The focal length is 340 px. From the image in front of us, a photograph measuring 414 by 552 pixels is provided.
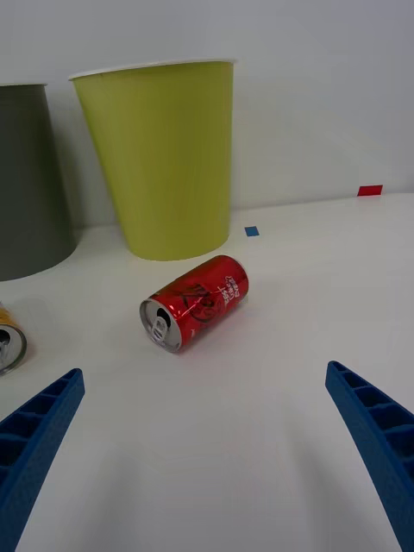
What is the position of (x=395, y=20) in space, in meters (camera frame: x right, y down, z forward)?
(0.275, -0.372, 0.487)

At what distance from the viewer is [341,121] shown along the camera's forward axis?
1.809 feet

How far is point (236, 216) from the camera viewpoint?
0.591 meters

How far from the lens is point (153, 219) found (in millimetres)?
437

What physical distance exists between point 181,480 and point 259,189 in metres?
0.495

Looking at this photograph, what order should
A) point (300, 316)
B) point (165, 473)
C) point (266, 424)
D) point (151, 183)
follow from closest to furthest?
point (165, 473)
point (266, 424)
point (300, 316)
point (151, 183)

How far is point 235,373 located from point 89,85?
0.338m

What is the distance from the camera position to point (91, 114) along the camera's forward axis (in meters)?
0.393

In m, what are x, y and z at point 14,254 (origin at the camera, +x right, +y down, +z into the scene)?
(-0.255, -0.030, 0.447)

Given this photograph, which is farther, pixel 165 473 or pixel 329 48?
pixel 329 48

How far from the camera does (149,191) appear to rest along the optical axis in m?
0.416

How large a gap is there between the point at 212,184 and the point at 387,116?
1.141ft

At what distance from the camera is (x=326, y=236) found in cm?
49.0

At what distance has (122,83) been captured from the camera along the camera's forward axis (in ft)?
1.144

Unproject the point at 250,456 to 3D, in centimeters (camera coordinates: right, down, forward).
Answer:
(2.9, 11.6, 21.6)

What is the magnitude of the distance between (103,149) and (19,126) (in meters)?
0.101

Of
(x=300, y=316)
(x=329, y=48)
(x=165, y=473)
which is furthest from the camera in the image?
(x=329, y=48)

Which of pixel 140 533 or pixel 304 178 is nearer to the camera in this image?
pixel 140 533

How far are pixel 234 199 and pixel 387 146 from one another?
0.280m

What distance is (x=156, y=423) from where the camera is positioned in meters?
0.244

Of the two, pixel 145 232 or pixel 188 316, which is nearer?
pixel 188 316

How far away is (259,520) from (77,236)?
0.513 metres

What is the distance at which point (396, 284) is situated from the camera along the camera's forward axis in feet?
1.211
